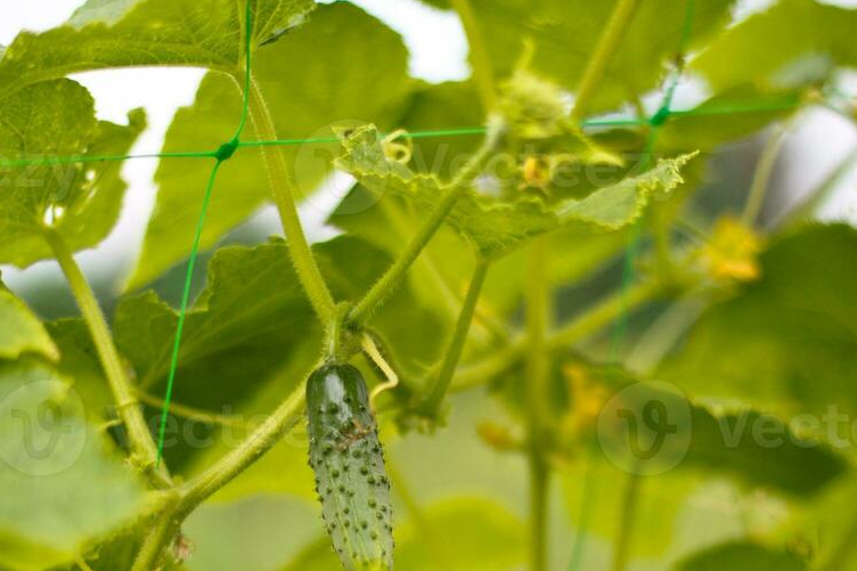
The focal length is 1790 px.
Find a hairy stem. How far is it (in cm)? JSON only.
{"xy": [292, 218], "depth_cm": 51.7}
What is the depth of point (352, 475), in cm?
47.5
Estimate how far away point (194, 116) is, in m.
0.611
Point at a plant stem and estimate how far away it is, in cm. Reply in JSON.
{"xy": [541, 514], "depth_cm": 70.5}
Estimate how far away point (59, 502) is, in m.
0.402
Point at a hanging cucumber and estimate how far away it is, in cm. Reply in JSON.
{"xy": [352, 487], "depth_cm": 47.5}
